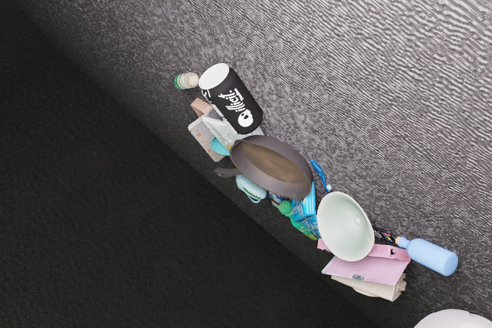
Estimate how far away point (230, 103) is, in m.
0.834
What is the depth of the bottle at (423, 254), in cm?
85.5
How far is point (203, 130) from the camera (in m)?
1.257
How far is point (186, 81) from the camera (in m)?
1.069
